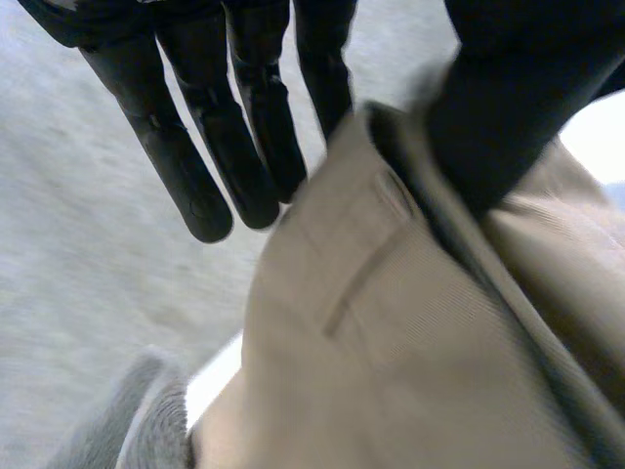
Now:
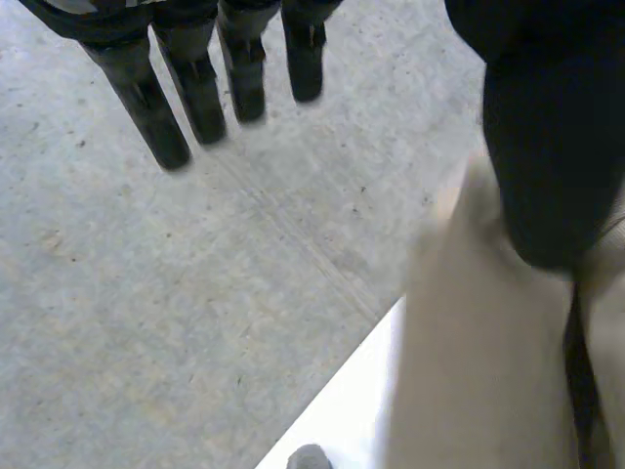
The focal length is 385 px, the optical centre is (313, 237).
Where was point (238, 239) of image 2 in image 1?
[42, 289]
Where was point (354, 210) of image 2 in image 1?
[183, 266]
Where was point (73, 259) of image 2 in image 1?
out of view
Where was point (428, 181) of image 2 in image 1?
[263, 243]
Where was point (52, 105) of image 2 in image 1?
out of view
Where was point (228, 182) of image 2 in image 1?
[39, 226]
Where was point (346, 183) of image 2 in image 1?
[177, 238]
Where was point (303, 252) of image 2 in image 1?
[118, 306]
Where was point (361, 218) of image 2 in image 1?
[189, 274]
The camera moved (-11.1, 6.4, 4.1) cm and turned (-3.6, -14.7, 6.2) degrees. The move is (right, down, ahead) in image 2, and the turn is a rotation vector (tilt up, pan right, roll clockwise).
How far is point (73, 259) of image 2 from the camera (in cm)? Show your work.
Same point in image 1: out of view, so can't triangulate
Estimated depth ≈ 50.2 cm
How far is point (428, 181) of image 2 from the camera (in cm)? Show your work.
Same point in image 1: (263, 243)
Lens distortion: small
Without the rotation = (263, 243) rotated by (3.6, 14.7, -6.2) degrees = (362, 219)
Shift in x = 362 - 428 = -66 px
Pixels from centre = 362 - 313 = 49 px
Depth = (focal length * move right - pixels from centre * move ahead) / shift = (385 * (-11.1) - 49 * 4.1) / (-66) = (-4273.5 - 200.9) / (-66) = -4474.4 / (-66) = 67.8 cm
